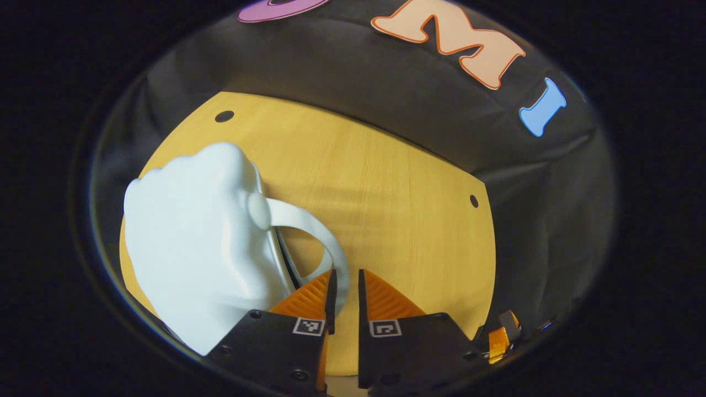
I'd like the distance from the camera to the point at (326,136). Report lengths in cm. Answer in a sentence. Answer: Along the camera's viewing axis, the point at (326,136) is 41.6 cm out.
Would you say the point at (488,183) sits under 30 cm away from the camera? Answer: No
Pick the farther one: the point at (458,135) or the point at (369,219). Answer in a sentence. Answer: Measured from the camera, the farther of the point at (458,135) and the point at (369,219) is the point at (458,135).
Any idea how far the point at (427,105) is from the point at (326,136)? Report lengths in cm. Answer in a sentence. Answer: The vector from the point at (427,105) to the point at (326,136) has a length of 27.4 cm.
